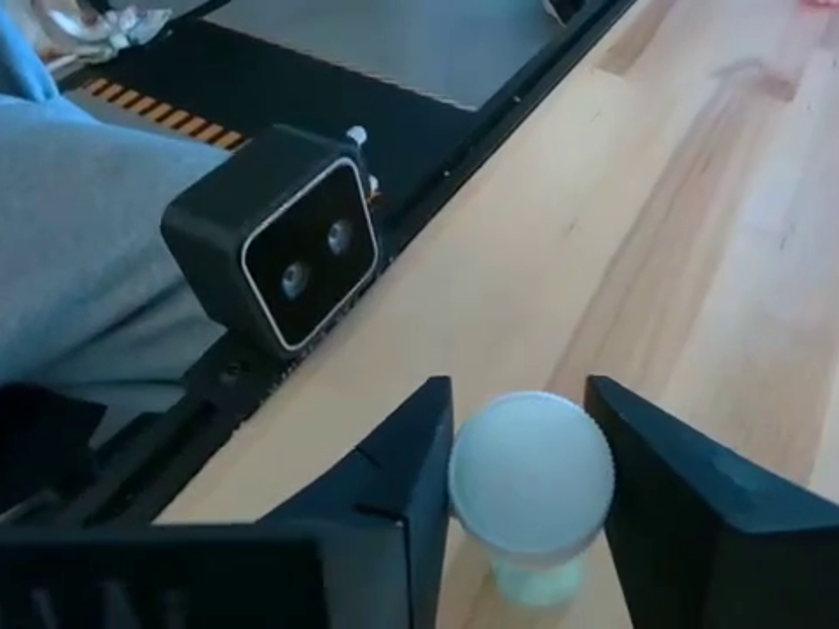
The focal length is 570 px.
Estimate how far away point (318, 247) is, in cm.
14.8
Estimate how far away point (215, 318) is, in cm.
15.4
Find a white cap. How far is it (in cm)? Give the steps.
Location: (530, 469)
Opposite edges: (524, 562), (537, 391)
Size in the image = √((537 - 524)² + (562 - 391)²) = 171 px
Actual size ≈ 2.6 cm
Distance from the camera = focal length × actual size / size in the image = 570 × 2.6 / 171 = 8.7 cm
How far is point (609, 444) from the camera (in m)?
0.09
